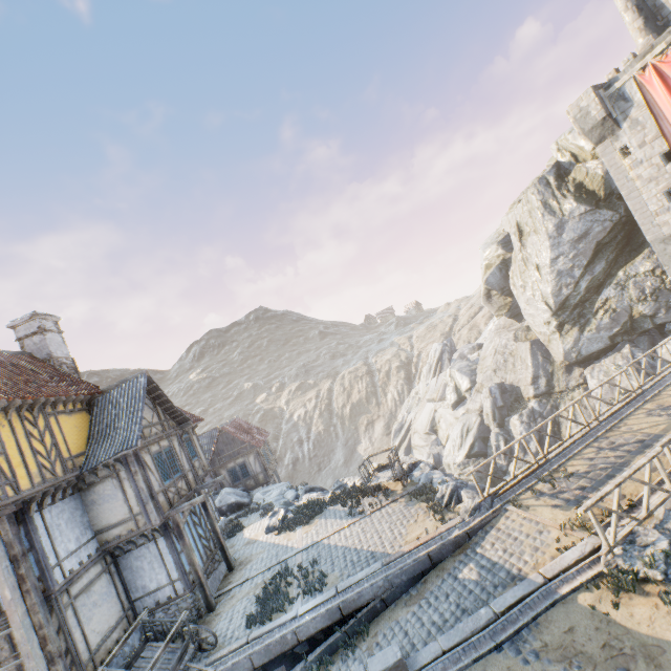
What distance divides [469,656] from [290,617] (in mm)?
5779

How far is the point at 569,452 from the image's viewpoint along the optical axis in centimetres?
1227

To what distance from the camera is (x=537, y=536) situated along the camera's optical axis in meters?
9.34

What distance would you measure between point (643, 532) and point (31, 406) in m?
17.9

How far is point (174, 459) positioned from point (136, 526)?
10.6 feet

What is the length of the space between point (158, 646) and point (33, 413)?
869cm

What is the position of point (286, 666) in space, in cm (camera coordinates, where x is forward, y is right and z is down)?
(1004, -146, 990)

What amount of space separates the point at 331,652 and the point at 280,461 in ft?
152

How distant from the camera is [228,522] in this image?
21.0m

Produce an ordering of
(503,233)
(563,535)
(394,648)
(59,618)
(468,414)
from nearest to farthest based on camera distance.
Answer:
(394,648), (563,535), (59,618), (503,233), (468,414)

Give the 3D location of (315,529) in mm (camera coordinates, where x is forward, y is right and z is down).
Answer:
(15828, -965, 9175)

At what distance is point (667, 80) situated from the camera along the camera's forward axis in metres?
16.5

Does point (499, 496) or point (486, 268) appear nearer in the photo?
point (499, 496)

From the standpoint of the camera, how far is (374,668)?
6996 millimetres

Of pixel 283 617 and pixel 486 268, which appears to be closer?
pixel 283 617

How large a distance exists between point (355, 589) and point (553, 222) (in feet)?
86.6

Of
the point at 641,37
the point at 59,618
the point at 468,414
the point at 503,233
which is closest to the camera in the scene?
the point at 59,618

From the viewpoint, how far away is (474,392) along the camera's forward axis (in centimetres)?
3628

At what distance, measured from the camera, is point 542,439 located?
27.4m

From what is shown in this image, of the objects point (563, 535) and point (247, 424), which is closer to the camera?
point (563, 535)

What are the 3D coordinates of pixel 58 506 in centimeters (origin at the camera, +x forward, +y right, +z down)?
(1162, -961, 594)

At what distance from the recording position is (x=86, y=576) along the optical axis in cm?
1152

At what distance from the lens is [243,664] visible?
9.73 metres
